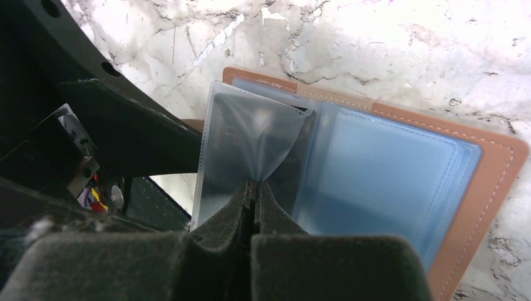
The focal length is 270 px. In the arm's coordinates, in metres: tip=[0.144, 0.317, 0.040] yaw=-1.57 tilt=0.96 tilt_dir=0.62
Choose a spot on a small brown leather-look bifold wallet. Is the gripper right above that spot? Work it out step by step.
Small brown leather-look bifold wallet: at (410, 172)
Going straight down, the gripper lands at: (281, 178)
Gap right in the picture ≈ 0.070 m
Gap up in the picture ≈ 0.013 m
Picture right, in the arm's axes = (cos(yaw), sin(yaw)) = (cos(-1.57), sin(-1.57)) = (0.001, -1.000)
Picture up, in the arm's axes = (-sin(yaw), cos(yaw)) = (1.000, 0.001)
Move = gap right × picture right + gap up × picture up = 0.070 × (0.001, -1.000) + 0.013 × (1.000, 0.001) = (0.013, -0.070) m
Target = tip + move = (0.144, 0.317) + (0.013, -0.070) = (0.157, 0.247) m
Distance to move = √(0.013² + (-0.070)²) = 0.071 m
Lined up (within 0.02 m)? 0.071 ≥ 0.02, so no
